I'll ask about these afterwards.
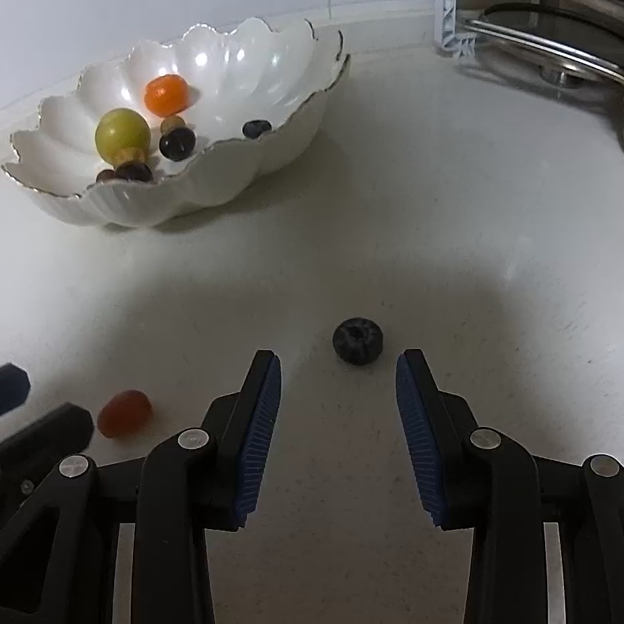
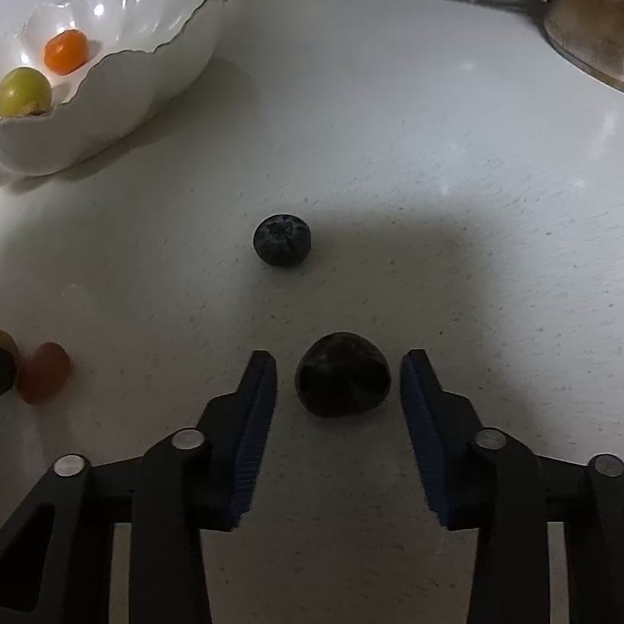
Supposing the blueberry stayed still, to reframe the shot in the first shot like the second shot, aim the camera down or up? down
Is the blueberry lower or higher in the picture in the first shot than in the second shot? lower
